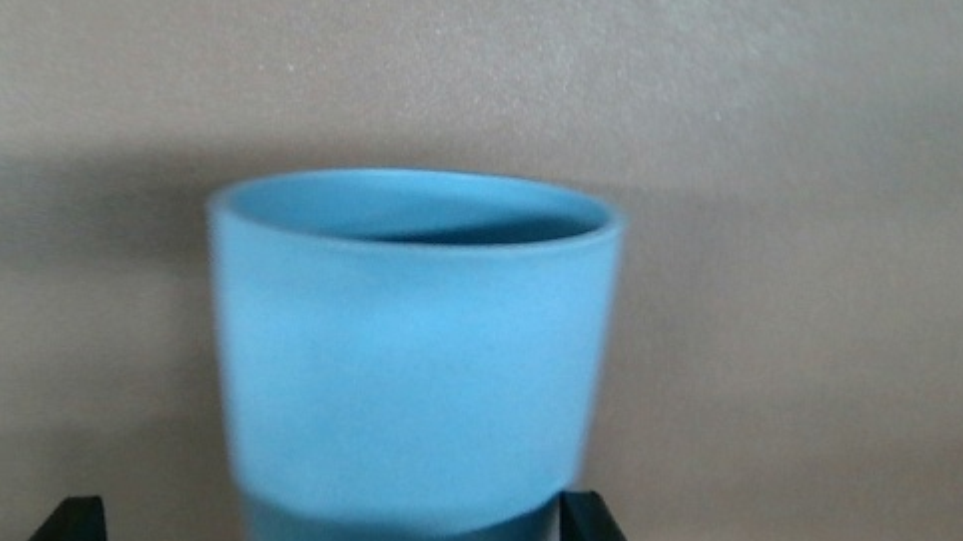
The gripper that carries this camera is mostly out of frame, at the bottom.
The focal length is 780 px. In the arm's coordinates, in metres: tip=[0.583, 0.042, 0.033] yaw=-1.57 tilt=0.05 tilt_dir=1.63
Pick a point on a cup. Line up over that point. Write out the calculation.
Cup: at (412, 418)
Spot straight below the gripper: (335, 519)
Error right in the image: about 0.017 m
Error up in the image: about 0.034 m
Image right, in the arm's axes = (cos(yaw), sin(yaw)) = (cos(-1.57), sin(-1.57)) = (0.001, -1.000)
Image up, in the arm's axes = (-sin(yaw), cos(yaw)) = (1.000, 0.001)
Move = error right * image right + error up * image up = 0.017 * (0.001, -1.000) + 0.034 * (1.000, 0.001) = (0.034, -0.017) m
New position = tip + move = (0.583, 0.042) + (0.034, -0.017) = (0.617, 0.025) m
Distance to move = sqrt(0.034^2 + (-0.017)^2) = 0.038 m
Lined up already (within 0.02 m)? 0.038 >= 0.02, so no
